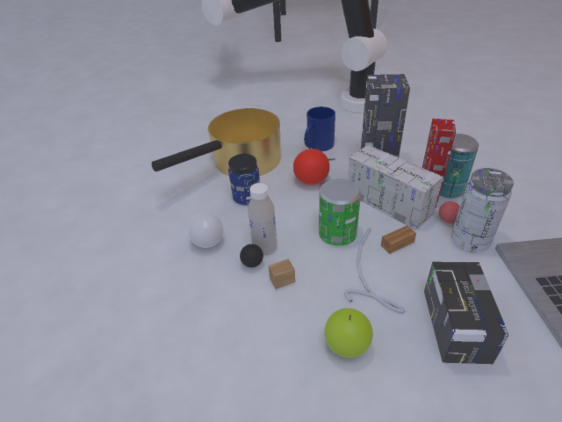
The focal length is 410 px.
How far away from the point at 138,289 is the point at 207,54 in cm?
115.7

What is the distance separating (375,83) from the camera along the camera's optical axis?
804mm

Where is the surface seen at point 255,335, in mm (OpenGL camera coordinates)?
(-39, -194, -633)

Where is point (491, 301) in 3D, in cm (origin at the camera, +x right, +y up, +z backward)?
(29.5, -12.8, -56.9)

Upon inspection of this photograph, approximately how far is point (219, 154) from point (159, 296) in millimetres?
370

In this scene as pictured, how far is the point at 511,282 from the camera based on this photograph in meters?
0.685

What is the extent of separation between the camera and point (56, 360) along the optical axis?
2.025 feet

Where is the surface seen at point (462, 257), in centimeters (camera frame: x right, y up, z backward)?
(32.8, -8.3, -73.4)

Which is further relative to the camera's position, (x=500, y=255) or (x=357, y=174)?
(x=357, y=174)

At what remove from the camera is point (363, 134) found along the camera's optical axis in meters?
0.889

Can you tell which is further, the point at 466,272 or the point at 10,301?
the point at 10,301

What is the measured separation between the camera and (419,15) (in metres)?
1.850

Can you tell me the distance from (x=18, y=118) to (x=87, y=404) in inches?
40.75

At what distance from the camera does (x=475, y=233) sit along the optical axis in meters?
0.707

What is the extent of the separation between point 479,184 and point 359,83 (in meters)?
0.576

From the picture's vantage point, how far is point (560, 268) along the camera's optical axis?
27.09 inches

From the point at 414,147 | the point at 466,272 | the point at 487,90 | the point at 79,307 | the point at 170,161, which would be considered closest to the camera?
the point at 466,272

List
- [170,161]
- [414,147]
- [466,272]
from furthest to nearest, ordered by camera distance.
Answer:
[414,147]
[170,161]
[466,272]

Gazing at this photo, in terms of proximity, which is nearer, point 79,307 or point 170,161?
point 79,307

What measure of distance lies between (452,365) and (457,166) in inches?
15.56

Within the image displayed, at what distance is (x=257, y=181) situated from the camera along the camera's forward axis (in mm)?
849

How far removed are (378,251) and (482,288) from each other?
204 mm

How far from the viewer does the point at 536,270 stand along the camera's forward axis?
68.8cm
